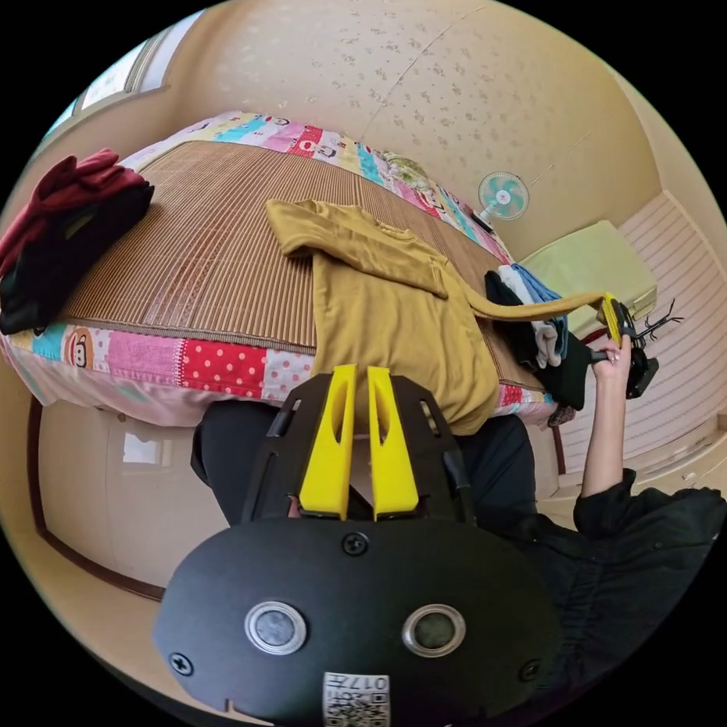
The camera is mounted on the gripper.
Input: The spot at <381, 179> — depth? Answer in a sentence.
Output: The spot at <381, 179> sits 31.9 inches from the camera.
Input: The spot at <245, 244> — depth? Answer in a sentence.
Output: The spot at <245, 244> sits 12.7 inches from the camera.
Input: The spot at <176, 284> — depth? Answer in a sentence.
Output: The spot at <176, 284> sits 9.5 inches from the camera.
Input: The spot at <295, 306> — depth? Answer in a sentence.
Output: The spot at <295, 306> sits 12.1 inches from the camera.
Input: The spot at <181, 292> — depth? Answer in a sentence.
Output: The spot at <181, 292> sits 9.5 inches from the camera.
